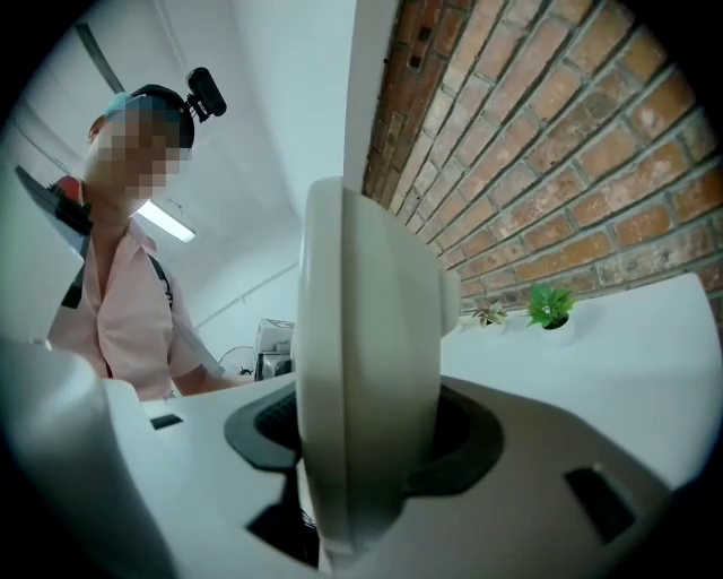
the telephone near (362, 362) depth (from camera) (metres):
0.063
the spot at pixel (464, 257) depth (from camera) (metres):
0.454
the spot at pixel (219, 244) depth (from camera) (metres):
2.355
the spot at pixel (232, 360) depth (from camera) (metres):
2.018
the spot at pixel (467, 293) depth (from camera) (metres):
0.517
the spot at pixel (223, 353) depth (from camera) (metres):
2.095
